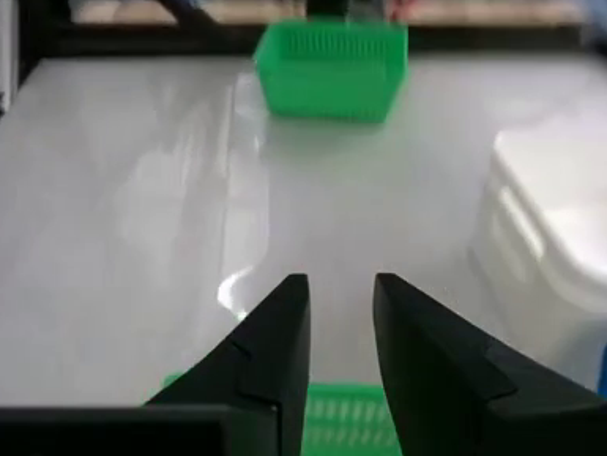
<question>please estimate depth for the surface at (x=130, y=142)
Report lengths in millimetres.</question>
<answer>518 millimetres</answer>
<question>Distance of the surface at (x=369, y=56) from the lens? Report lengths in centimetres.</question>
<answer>56.1 centimetres</answer>
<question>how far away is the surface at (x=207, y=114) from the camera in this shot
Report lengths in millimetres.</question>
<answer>555 millimetres</answer>
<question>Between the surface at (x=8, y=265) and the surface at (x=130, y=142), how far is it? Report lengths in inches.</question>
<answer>6.8 inches</answer>
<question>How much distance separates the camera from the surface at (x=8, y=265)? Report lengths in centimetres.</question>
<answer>40.3 centimetres</answer>
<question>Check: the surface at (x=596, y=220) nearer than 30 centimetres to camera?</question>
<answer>no</answer>
